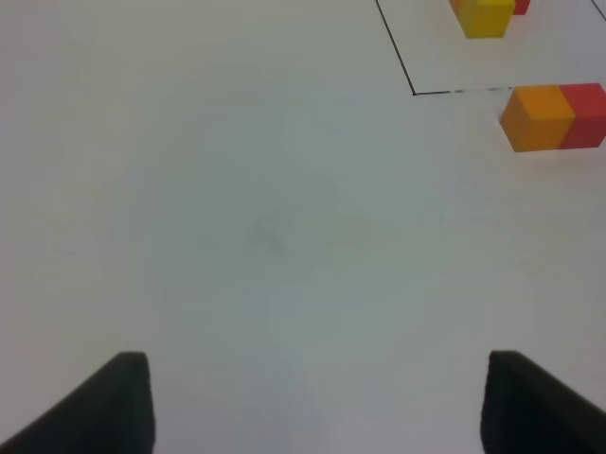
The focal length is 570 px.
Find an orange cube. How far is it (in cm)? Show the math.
Pixel: (537, 117)
Edges: (501, 121), (575, 115)
Apparent span = sqrt((575 - 501)**2 + (121 - 115)**2) = 74 px
Physical span ~ 6.2 cm
Depth = focal length * physical span / apparent span = 570 * 6.2 / 74 = 47.8 cm
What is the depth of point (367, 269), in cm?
42.4
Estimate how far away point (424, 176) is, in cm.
48.1
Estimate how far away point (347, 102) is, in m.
0.533
